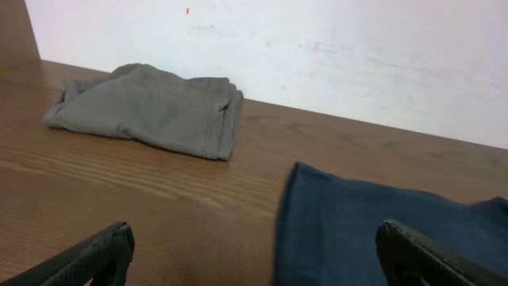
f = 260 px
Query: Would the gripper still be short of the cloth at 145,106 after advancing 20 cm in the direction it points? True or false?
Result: True.
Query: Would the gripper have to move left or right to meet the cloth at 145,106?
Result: Confirmed: left.
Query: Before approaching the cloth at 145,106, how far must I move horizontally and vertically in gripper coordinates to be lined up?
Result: Move 18.3 cm to the left and 6.0 cm down.
